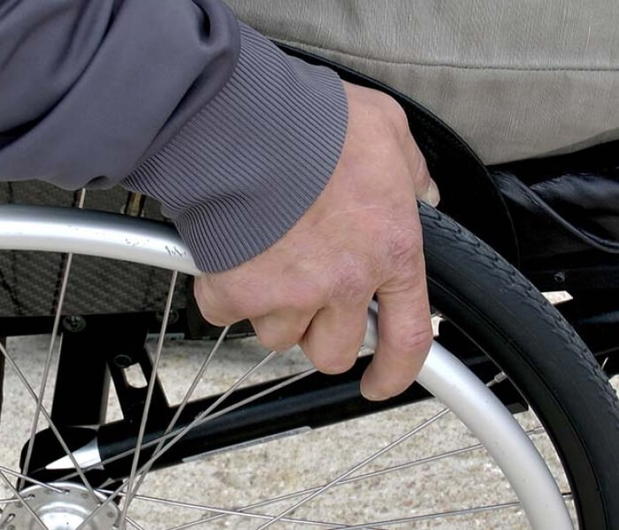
The longest measurement of the ribbed knit cuff is around 9.0 centimetres.
Between the ribbed knit cuff at <249, 155> and the spoke at <372, 474>, the distance is 32.9 centimetres.
